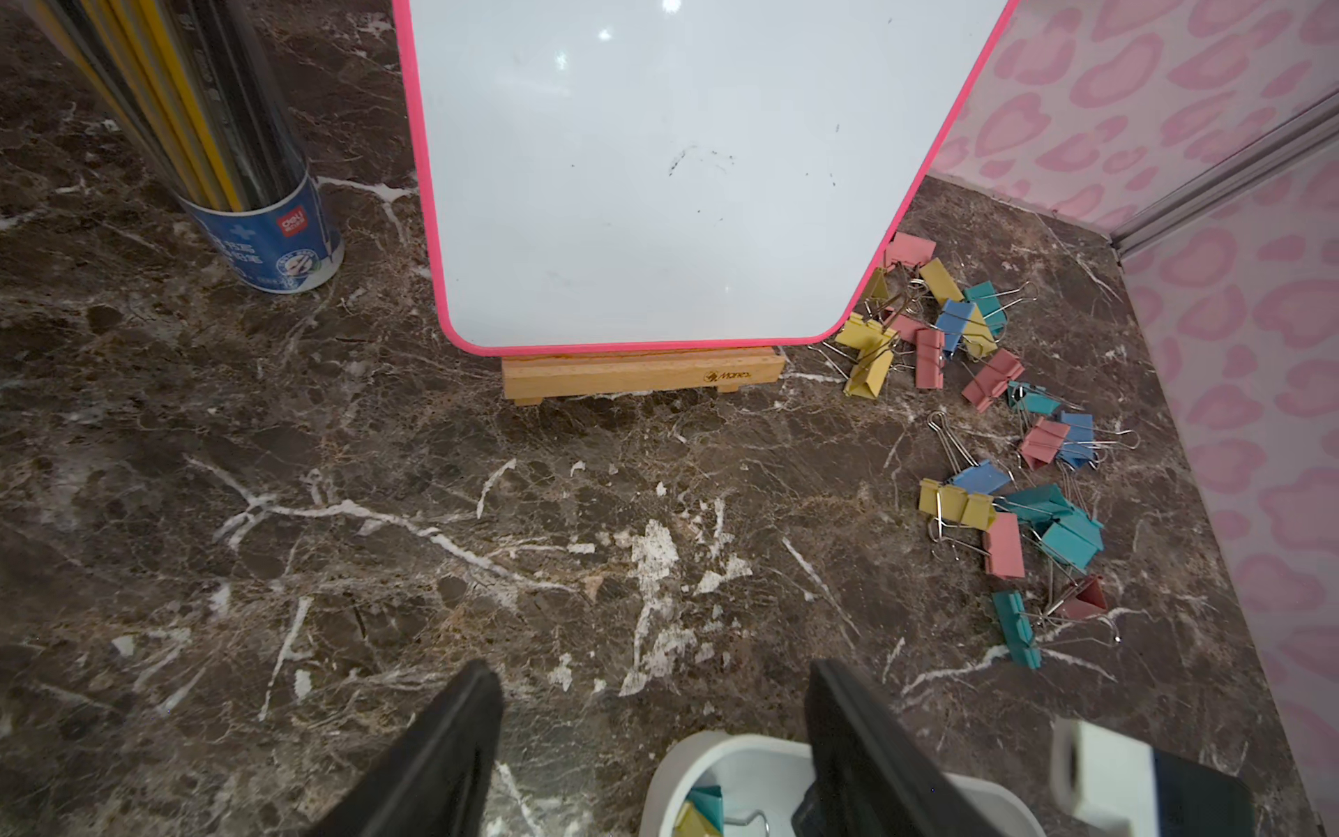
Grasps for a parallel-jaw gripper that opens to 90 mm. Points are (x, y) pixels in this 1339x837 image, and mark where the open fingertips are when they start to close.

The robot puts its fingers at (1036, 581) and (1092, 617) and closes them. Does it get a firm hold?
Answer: Yes

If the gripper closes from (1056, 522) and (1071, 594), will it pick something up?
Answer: No

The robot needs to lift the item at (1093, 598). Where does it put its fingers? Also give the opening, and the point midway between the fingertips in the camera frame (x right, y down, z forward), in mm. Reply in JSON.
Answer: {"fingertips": [[1064, 566], [1073, 632]], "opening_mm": 50, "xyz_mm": [346, 142, 390]}

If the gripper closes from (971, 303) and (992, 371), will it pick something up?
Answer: No

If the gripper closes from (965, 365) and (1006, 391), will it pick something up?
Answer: Yes

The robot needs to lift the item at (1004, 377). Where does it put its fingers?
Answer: [[981, 351], [991, 408]]

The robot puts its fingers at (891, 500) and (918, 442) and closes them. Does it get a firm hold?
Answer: No

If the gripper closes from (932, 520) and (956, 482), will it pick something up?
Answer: Yes

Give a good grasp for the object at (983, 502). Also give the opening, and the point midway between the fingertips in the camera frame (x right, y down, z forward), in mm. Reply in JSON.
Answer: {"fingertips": [[940, 545], [964, 483]], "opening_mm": 62, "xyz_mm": [241, 74, 379]}

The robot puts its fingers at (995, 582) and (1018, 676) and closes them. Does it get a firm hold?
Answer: Yes

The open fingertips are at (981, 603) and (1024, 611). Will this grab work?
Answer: Yes

